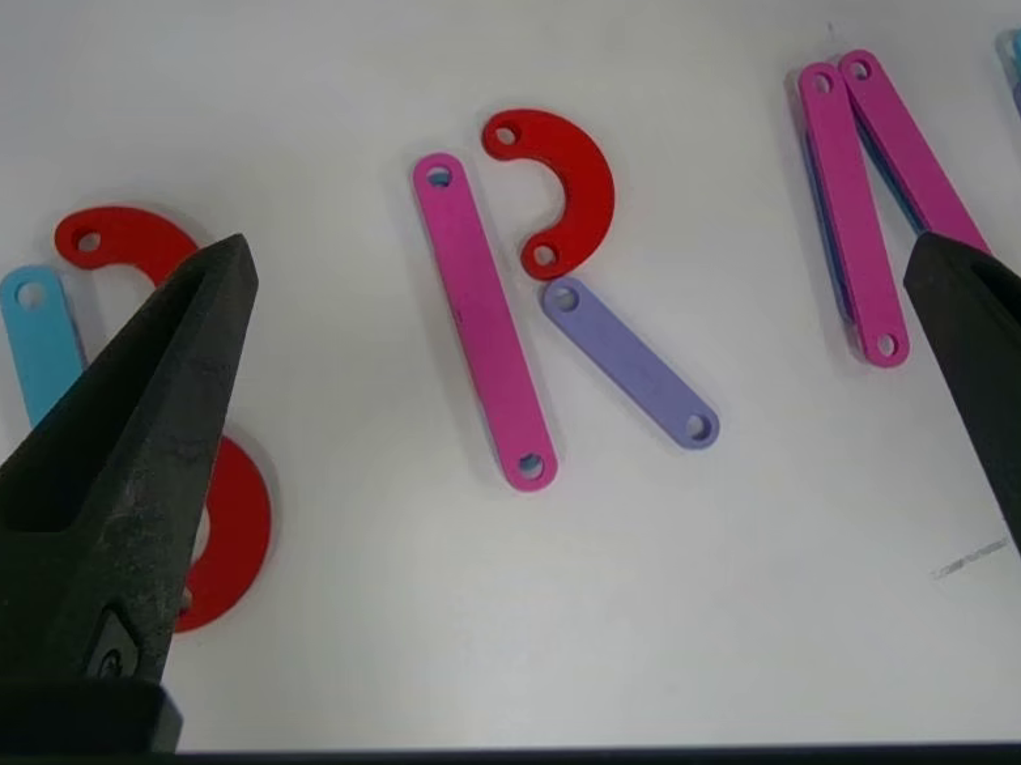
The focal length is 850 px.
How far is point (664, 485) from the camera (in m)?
0.324
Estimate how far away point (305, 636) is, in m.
0.293
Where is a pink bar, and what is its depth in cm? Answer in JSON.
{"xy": [505, 389], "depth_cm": 31.2}
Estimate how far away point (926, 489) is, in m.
0.342
